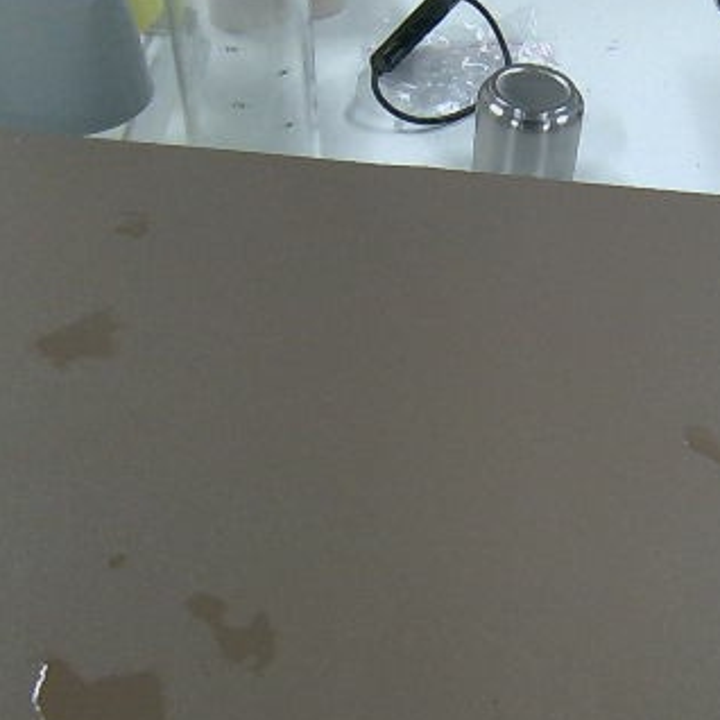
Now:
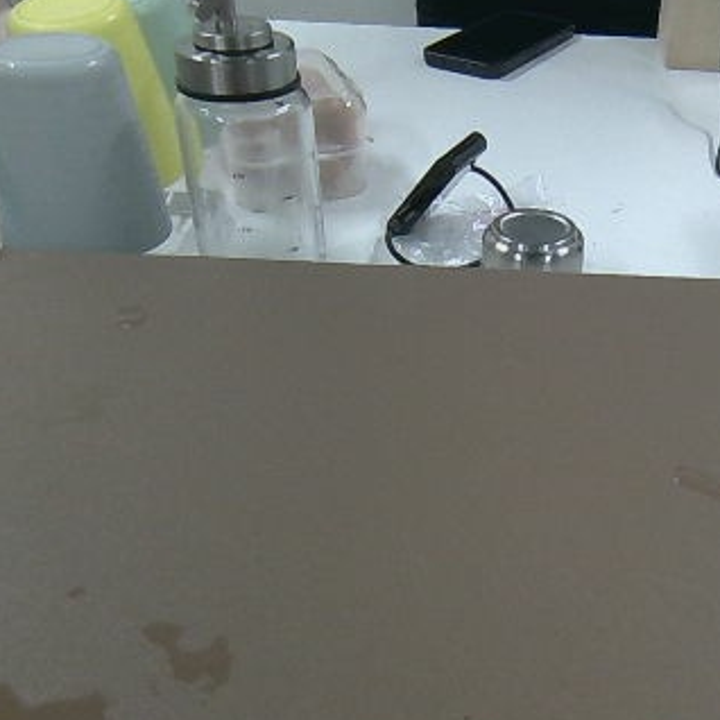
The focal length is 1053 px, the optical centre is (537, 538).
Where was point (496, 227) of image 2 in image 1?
[492, 85]
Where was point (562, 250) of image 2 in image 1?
[561, 118]
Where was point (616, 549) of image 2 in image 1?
[629, 520]
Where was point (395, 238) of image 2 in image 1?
[380, 78]
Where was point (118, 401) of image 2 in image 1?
[130, 333]
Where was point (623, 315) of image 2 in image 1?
[634, 240]
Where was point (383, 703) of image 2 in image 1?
[417, 684]
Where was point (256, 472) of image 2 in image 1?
[278, 423]
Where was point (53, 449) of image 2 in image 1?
[70, 390]
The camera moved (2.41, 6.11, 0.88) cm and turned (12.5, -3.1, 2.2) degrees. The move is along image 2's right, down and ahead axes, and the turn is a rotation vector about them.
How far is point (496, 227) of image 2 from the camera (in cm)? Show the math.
Same point in image 1: (492, 85)
Lens distortion: small
Without the rotation = (492, 85) rotated by (-12.5, 3.1, -2.2) degrees = (538, 339)
Disparity in y = 339 - 227 = 112 px
Pixels from centre = 339 - 538 = -199 px
Depth = (focal length * move down - pixels from centre * move ahead) / disparity = (1053 * 6.11 - (-199) * 0.88) / 112 = (6433.83 - (-175.12)) / 112 = 6608.95 / 112 = 59.0 cm
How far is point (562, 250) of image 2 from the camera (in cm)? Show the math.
Same point in image 1: (561, 118)
Lens distortion: small
Without the rotation = (561, 118) rotated by (-12.5, 3.1, -2.2) degrees = (604, 364)
Disparity in y = 364 - 250 = 114 px
Pixels from centre = 364 - 538 = -174 px
Depth = (focal length * move down - pixels from centre * move ahead) / disparity = (1053 * 6.11 - (-174) * 0.88) / 114 = (6433.83 - (-153.12)) / 114 = 6586.95 / 114 = 57.8 cm
